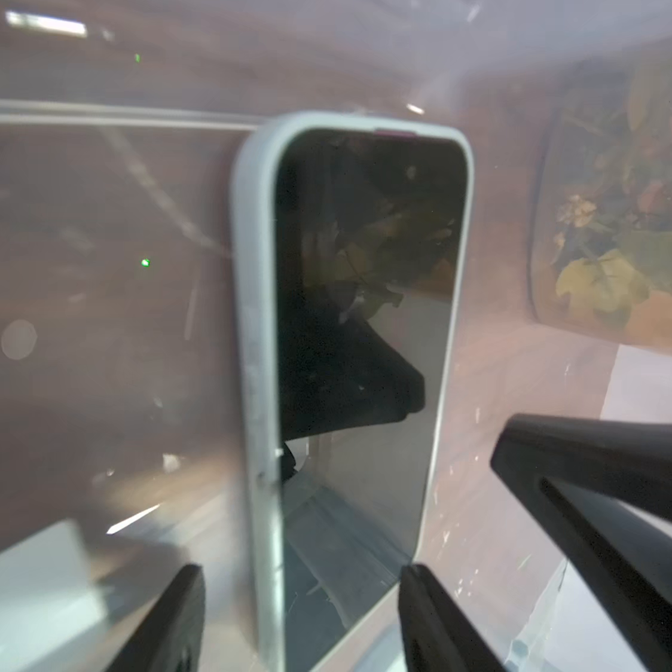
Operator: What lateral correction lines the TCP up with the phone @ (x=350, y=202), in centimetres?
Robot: right by 1.3 cm
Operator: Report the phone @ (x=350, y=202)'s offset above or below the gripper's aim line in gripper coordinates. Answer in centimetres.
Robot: up by 7.2 cm
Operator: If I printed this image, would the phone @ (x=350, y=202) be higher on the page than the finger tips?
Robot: yes
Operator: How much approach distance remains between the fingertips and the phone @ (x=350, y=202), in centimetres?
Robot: around 3.7 cm
